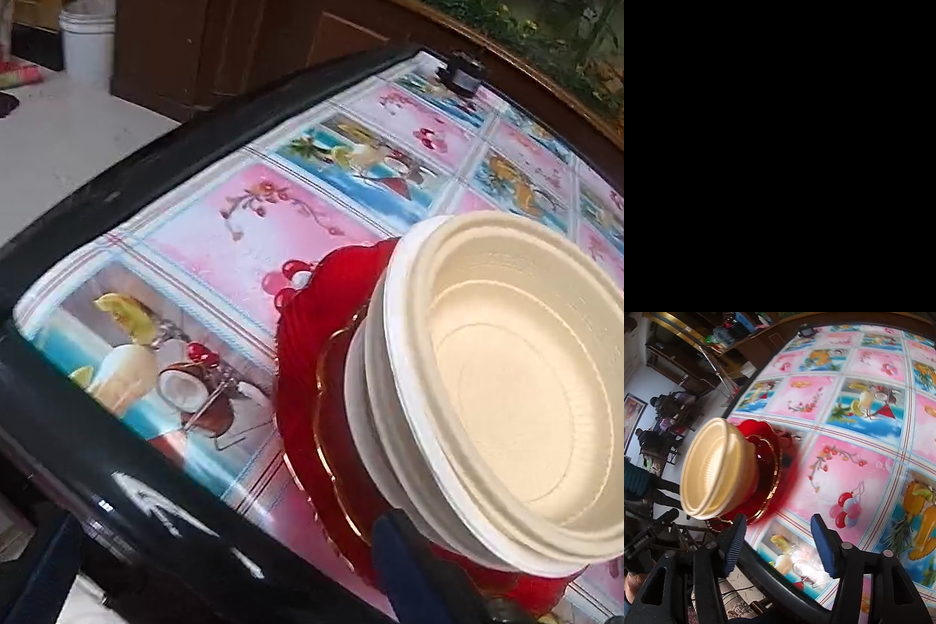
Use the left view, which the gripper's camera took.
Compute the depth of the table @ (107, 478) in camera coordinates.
17 centimeters.

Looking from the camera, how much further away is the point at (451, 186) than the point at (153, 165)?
12 centimeters.

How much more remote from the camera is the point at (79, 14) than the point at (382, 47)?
79 centimeters.

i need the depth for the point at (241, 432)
21 centimeters.

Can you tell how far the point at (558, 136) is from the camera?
69 centimeters.

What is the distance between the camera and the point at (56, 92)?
160 centimeters.

